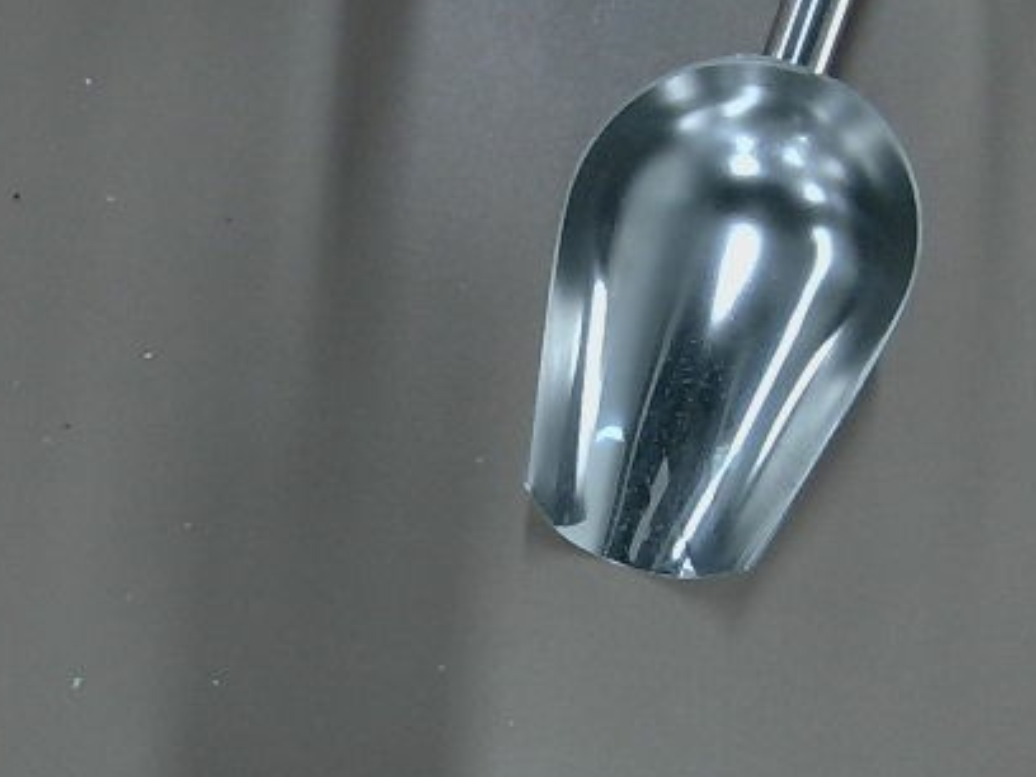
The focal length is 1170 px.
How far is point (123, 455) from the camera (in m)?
0.368
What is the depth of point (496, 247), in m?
0.367
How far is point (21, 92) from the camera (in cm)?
38.1
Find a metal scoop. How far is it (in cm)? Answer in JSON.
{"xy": [742, 224], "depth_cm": 33.1}
